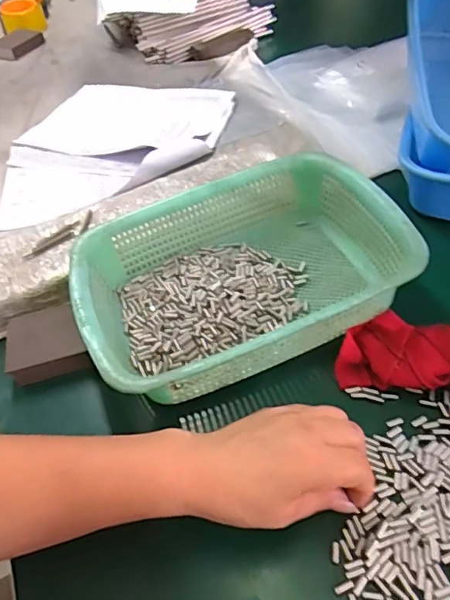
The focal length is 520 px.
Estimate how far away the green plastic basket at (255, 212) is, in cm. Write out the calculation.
Endpoints: (83, 341), (404, 212)
Physical span ≈ 33.2 cm
Apparent span = √((404 - 83)² + (341 - 212)²) = 346 px
Distance = focal length × physical span / apparent span = 520 × 33.2 / 346 = 49.9 cm
